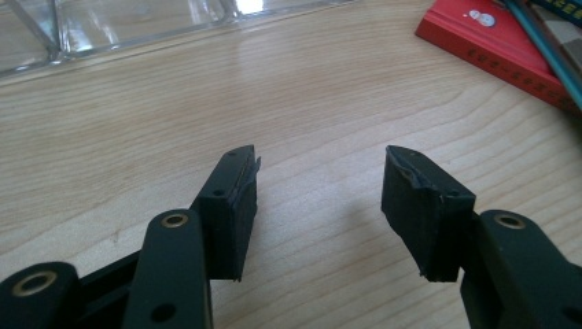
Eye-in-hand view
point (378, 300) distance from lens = 4.0 in.
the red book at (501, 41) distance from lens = 5.8 in.
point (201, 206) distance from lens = 2.7 in.
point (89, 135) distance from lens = 4.8 in.
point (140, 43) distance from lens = 5.7 in.
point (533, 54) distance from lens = 5.7 in.
